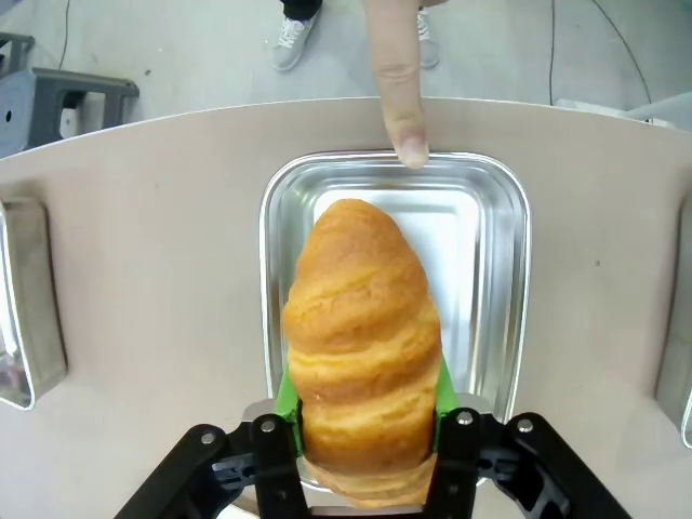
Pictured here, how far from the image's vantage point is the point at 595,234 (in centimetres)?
21.3

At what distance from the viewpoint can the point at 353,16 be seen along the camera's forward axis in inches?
39.57

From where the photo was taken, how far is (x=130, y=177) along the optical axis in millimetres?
245

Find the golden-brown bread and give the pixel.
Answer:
(362,347)

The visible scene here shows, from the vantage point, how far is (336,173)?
19.9 cm

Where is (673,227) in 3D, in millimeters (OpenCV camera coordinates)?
(227, -28, 202)

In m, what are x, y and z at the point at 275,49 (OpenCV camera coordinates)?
(-0.210, -0.643, 1.012)

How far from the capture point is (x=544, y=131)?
207 mm

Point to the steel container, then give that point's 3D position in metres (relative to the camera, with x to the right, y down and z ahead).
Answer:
(491, 314), at (0.082, 0.026, 0.210)

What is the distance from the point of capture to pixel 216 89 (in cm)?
111.8

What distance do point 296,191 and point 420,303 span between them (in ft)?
0.342

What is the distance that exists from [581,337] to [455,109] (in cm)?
16.9

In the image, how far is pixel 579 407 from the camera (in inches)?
9.16

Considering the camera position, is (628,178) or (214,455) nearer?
(214,455)

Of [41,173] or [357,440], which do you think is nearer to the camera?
[357,440]

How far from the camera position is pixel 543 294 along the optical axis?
0.224 meters

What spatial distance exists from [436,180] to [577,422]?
20.4 centimetres

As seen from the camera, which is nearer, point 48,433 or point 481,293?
point 481,293
